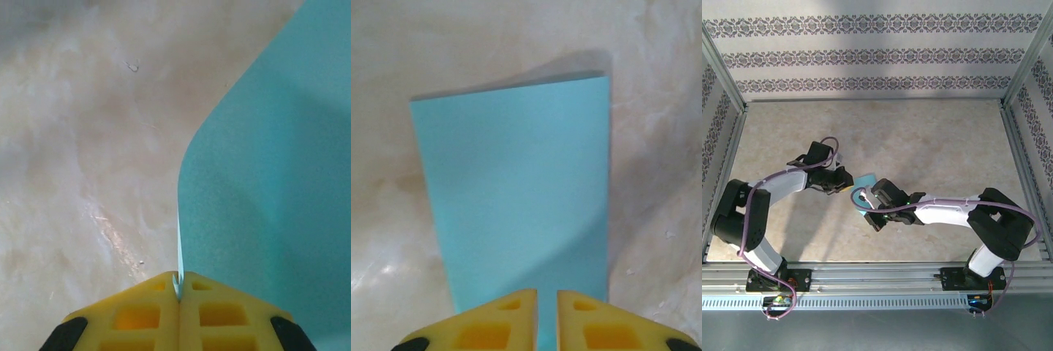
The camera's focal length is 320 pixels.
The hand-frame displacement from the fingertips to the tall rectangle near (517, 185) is 1.3 cm left, 1.0 cm up and 6.0 cm forward.
